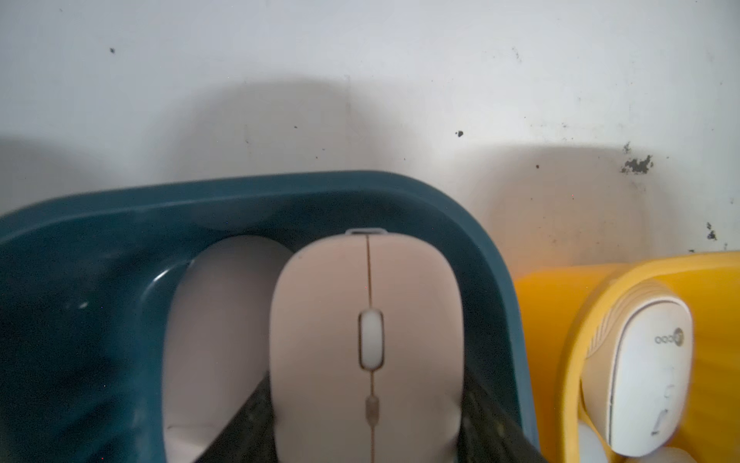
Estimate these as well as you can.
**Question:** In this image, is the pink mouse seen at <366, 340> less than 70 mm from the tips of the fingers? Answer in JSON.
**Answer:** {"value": true}

